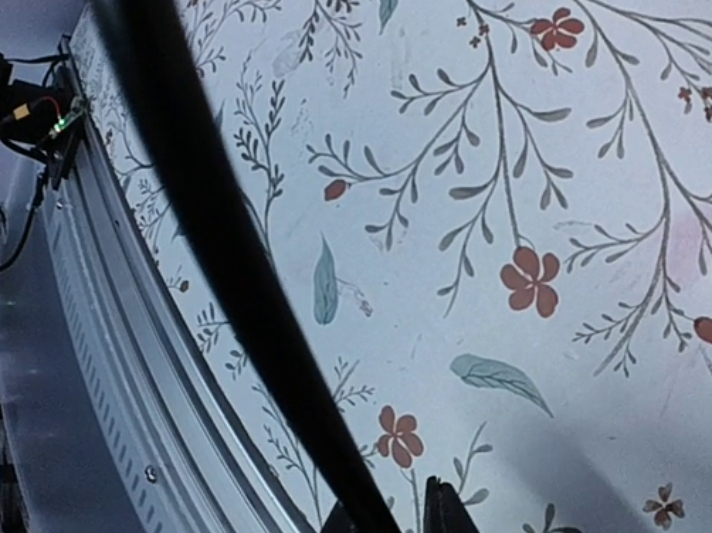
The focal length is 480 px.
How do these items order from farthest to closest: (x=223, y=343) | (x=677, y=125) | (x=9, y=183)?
(x=9, y=183) > (x=223, y=343) > (x=677, y=125)

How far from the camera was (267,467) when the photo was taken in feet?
0.592

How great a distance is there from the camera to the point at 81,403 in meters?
0.320

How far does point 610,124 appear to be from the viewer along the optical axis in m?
0.110

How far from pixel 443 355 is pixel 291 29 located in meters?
0.154

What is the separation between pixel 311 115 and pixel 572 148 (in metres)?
0.103

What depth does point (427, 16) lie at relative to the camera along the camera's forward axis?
15.0cm

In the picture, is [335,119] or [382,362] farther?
[335,119]

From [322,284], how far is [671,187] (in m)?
0.115

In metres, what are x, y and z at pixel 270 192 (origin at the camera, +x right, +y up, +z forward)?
(-0.035, 0.030, 0.192)

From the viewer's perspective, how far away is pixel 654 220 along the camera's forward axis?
0.332ft

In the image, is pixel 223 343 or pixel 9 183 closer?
pixel 223 343

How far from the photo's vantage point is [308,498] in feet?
0.541

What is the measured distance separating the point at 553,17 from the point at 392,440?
0.138 m

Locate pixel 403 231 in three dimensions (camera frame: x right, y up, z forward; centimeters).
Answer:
(1.5, 1.1, 14.8)

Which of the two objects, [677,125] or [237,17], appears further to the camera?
[237,17]

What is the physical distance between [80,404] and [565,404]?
34.6cm

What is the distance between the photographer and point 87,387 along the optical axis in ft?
1.020

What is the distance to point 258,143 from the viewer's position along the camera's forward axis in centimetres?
20.0

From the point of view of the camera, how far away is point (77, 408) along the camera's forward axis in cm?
32.6

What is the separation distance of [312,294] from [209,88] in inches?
5.39

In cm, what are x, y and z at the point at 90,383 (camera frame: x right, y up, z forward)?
(-19.2, -8.4, 30.6)

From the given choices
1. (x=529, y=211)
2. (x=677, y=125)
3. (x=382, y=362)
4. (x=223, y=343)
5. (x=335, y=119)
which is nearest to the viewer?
(x=677, y=125)
